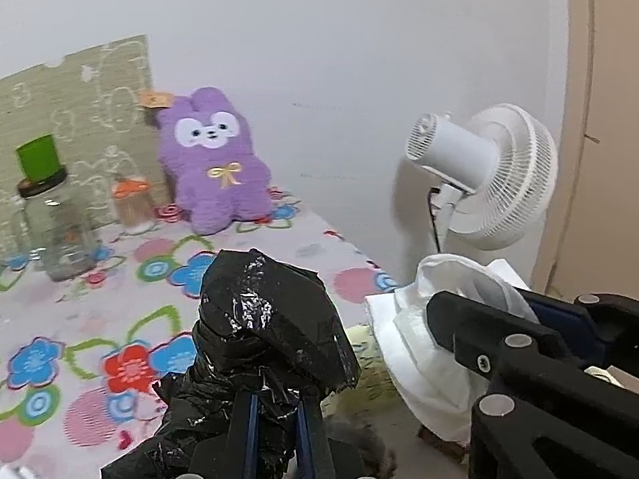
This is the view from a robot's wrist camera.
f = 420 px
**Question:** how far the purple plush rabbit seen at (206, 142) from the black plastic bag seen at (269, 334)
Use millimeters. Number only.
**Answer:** 474

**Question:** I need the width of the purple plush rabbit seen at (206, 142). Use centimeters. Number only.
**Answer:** 12

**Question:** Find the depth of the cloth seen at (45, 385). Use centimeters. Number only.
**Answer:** 36

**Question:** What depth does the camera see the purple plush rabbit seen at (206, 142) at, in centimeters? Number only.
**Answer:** 53

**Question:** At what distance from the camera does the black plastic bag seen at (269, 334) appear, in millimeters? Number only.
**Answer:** 115

